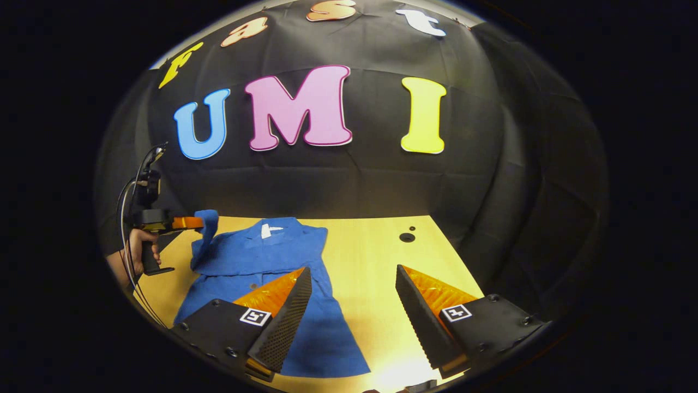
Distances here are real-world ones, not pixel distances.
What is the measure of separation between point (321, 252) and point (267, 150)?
1.395ft

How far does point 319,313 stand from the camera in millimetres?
282

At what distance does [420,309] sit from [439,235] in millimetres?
535

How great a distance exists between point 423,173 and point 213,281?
794mm

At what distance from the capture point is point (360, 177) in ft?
1.96

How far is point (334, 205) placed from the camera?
26.07 inches

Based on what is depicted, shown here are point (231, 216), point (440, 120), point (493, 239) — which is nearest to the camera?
point (440, 120)

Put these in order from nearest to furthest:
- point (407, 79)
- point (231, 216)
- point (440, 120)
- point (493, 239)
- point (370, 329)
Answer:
point (370, 329)
point (407, 79)
point (440, 120)
point (493, 239)
point (231, 216)

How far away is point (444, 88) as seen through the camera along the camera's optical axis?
410mm

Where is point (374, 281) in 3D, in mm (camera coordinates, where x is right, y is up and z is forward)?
(61, -223, 381)

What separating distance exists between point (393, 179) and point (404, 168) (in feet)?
0.18

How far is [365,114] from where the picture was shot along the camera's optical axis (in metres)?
0.48

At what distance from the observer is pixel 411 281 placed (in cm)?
10.9

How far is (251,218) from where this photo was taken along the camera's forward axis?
684 millimetres

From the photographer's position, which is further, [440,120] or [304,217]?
[304,217]

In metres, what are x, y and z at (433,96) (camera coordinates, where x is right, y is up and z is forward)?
(0.276, 0.393, 0.431)

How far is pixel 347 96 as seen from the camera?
44.3 centimetres

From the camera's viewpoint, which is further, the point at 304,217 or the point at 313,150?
the point at 304,217

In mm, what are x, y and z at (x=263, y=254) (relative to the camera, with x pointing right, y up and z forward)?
(-264, -184, 464)

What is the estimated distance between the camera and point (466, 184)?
0.60 metres

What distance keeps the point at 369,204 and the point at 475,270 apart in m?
0.66

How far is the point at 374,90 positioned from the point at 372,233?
1.749 ft

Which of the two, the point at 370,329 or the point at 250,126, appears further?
the point at 250,126
